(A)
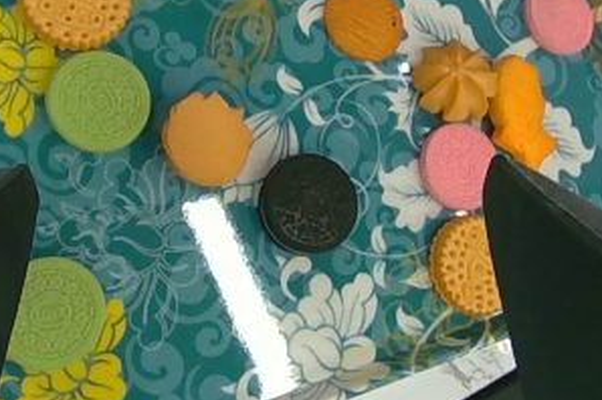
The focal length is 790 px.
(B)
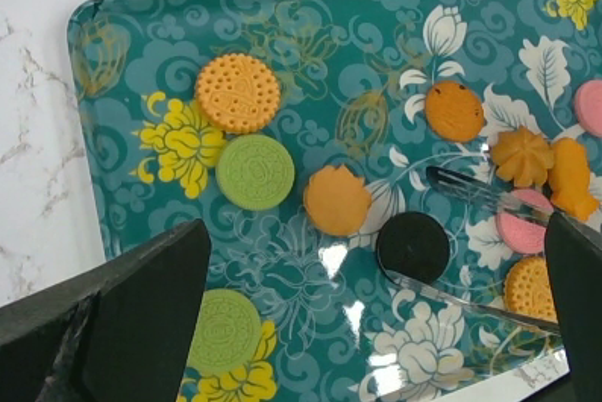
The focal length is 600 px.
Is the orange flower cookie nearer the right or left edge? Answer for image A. right
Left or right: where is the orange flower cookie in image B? right
